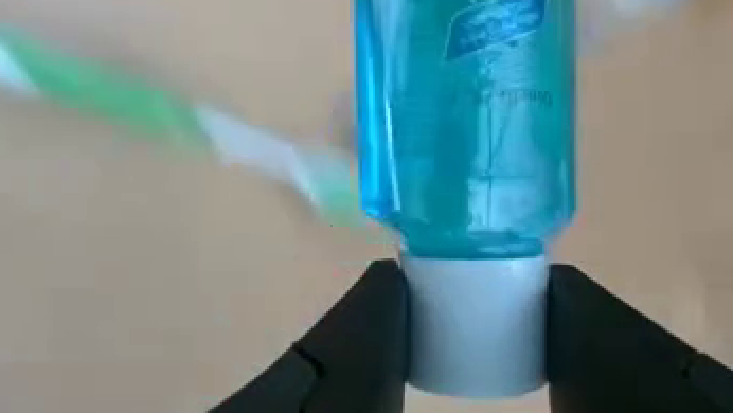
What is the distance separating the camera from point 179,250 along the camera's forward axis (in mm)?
208

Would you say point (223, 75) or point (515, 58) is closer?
point (515, 58)

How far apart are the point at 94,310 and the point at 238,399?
0.480 ft

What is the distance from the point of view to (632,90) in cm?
31.0

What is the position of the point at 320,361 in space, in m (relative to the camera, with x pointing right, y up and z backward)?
(-0.005, -0.016, -0.072)

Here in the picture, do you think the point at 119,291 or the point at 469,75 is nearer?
the point at 469,75

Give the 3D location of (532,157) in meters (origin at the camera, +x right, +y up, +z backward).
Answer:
(0.024, 0.007, -0.095)

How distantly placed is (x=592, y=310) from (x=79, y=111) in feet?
0.501

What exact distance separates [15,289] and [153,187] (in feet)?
0.144

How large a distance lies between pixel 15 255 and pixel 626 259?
0.839ft

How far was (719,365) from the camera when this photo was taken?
0.071 metres

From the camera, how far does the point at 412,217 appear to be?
0.314 feet

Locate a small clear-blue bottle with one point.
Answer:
(465, 22)

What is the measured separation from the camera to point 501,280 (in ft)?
0.311

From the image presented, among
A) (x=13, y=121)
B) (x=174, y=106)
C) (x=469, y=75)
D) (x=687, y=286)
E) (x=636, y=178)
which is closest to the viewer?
(x=469, y=75)

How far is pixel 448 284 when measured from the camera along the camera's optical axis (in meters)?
0.095

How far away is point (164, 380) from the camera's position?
0.211 m

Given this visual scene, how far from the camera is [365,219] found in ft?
0.792
